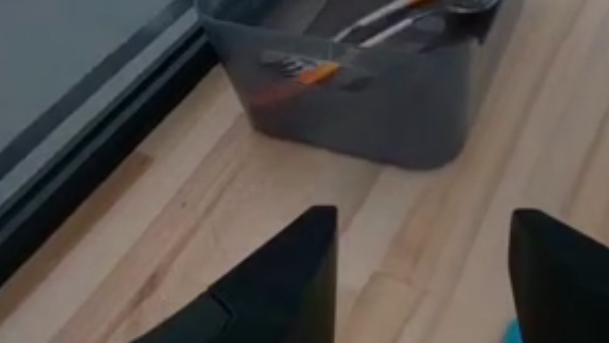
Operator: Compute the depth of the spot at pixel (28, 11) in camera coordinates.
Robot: 213.3cm.
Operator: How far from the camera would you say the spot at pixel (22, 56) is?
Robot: 198.8cm.
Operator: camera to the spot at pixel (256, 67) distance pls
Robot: 32.0cm.
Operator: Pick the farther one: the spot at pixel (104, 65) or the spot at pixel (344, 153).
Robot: The spot at pixel (104, 65).
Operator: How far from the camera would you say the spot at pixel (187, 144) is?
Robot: 38.4cm.
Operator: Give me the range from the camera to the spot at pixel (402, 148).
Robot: 33.3cm.
